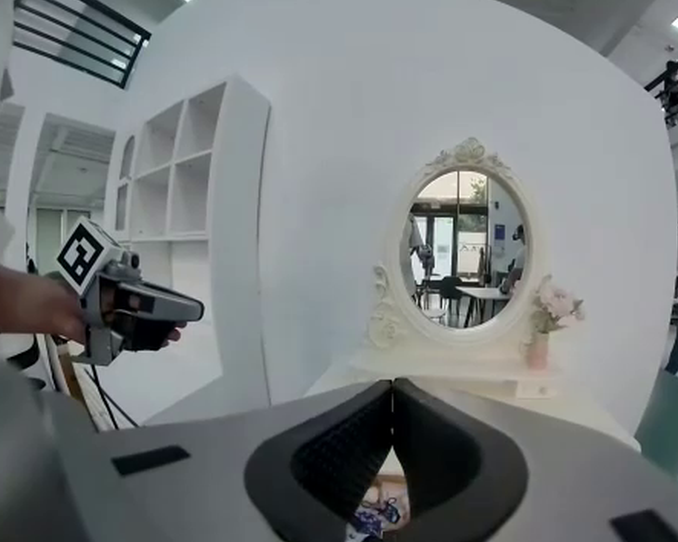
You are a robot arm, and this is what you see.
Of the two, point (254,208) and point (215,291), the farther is point (254,208).
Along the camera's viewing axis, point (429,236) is 74.6 cm out.
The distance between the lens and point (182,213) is 94.6 cm.
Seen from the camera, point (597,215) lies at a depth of 47.6 cm.
